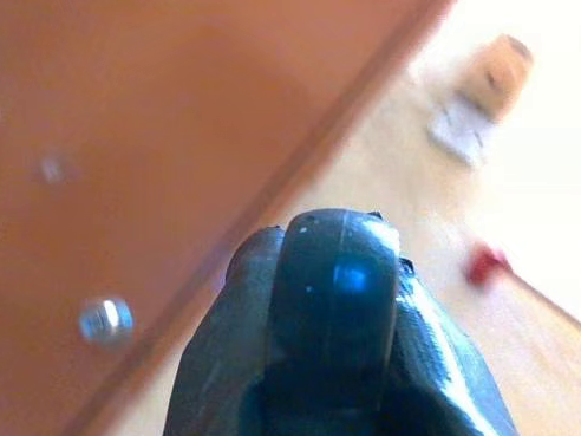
lens-to-spot at pixel (x=478, y=386) distance: 2.4 inches
camera range to the spot at pixel (x=419, y=358): 2.4 inches
Euclidean distance the spot at pixel (x=352, y=345) to the spot at pixel (x=478, y=386): 0.7 inches
